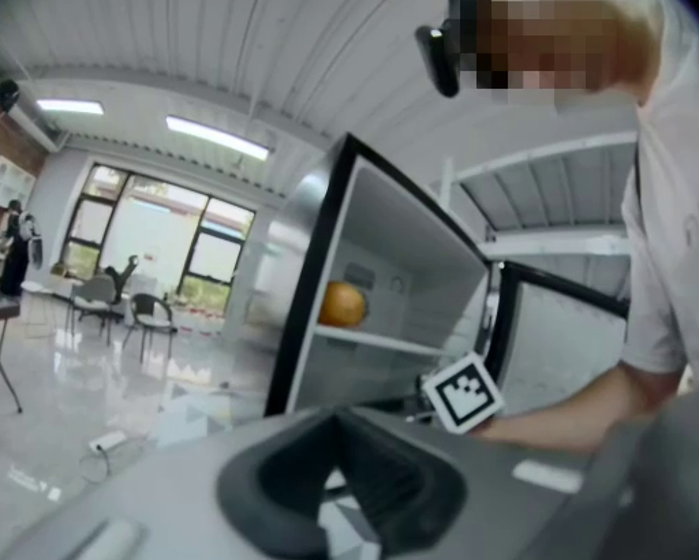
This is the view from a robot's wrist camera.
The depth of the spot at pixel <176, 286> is 9.0 ft.
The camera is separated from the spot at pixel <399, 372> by 1.6 ft.
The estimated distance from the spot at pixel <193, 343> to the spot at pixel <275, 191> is 9.6 ft.
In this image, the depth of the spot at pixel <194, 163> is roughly 9.1 ft.
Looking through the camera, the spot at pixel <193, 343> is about 8.0 ft away.
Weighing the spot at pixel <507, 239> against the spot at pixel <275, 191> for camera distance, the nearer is the spot at pixel <507, 239>.
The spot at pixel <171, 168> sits 8.4 ft from the camera.
